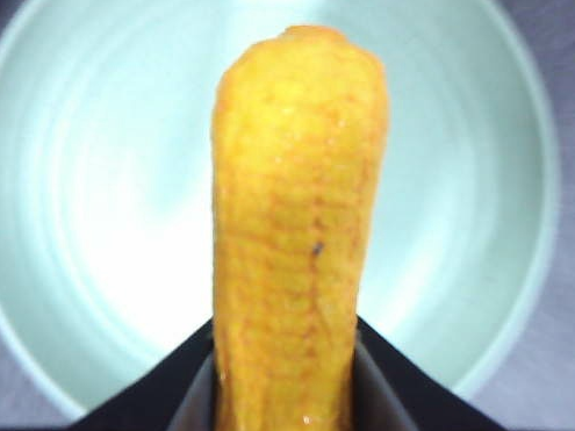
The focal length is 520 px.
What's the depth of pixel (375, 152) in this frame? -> Estimated at 9 centimetres.
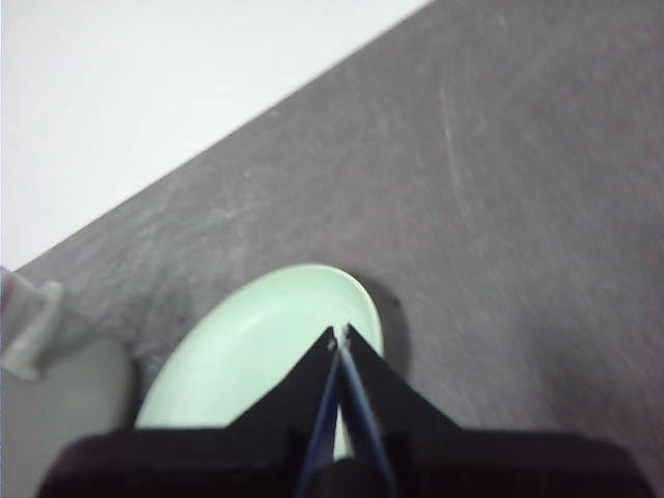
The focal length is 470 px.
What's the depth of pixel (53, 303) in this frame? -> Estimated at 32 centimetres.
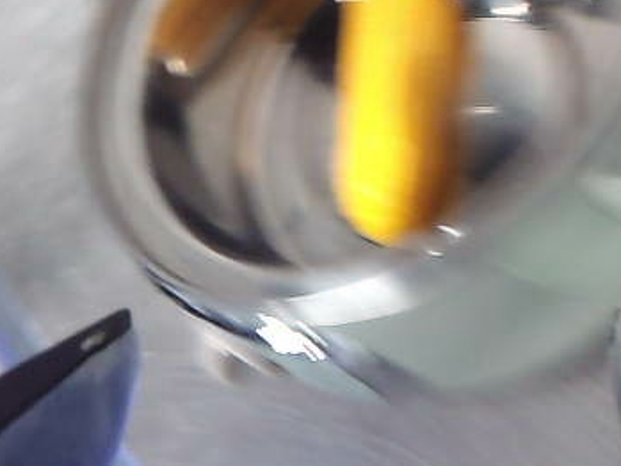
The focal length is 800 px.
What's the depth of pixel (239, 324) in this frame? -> Estimated at 26 centimetres.
